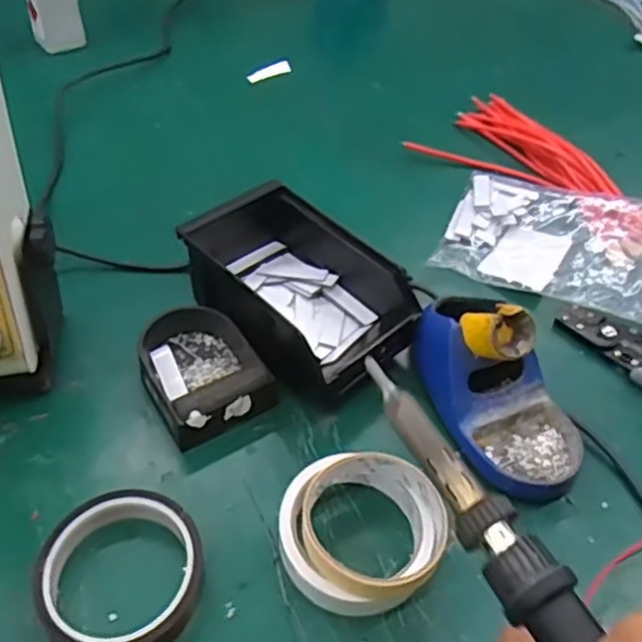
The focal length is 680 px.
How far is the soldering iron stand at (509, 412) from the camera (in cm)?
47.3
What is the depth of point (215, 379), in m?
0.486
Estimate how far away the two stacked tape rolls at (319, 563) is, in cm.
41.2
